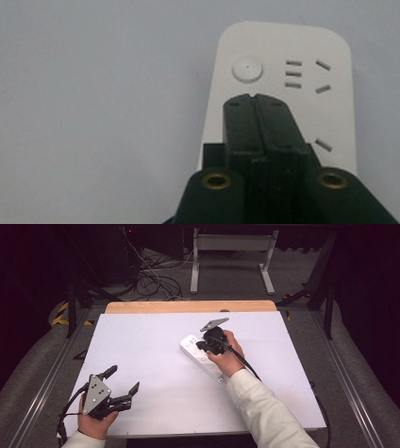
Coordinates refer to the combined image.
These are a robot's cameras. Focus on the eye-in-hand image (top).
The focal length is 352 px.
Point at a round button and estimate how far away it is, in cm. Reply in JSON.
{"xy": [247, 70], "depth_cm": 17.1}
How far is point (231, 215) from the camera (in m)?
0.06
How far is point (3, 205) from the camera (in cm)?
17.4
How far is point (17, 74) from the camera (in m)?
0.21
